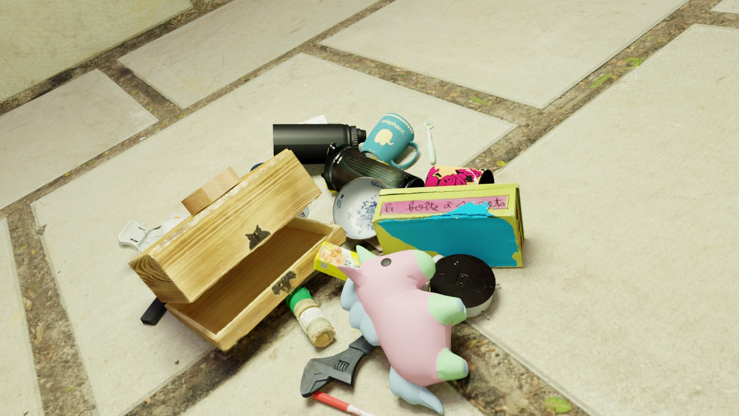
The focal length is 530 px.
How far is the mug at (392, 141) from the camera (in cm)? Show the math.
Opposite edges: (373, 128), (417, 157)
Real size across the line of sight ≈ 11.2 cm
Size in the image = √((417 − 373)² + (157 − 128)²) = 53 px
Distance = focal length × real size ÷ size in the image = 530 × 11.2 ÷ 53 = 112.0 cm
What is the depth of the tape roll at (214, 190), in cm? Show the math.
Opposite edges: (186, 209), (236, 174)
Real size across the line of sight ≈ 9.6 cm
Size in the image = √((236 − 186)² + (209 − 174)²) = 61 px
Distance = focal length × real size ÷ size in the image = 530 × 9.6 ÷ 61 = 83.4 cm
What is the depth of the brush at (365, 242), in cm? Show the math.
Opposite edges: (341, 226), (382, 254)
Real size across the line of sight ≈ 8.9 cm
Size in the image = √((382 − 341)² + (254 − 226)²) = 50 px
Distance = focal length × real size ÷ size in the image = 530 × 8.9 ÷ 50 = 94.3 cm
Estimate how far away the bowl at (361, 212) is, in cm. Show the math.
Opposite edges: (360, 177), (360, 239)
Real size across the line of sight ≈ 11.1 cm
Size in the image = 239 − 177 = 62 px
Distance = focal length × real size ÷ size in the image = 530 × 11.1 ÷ 62 = 94.9 cm
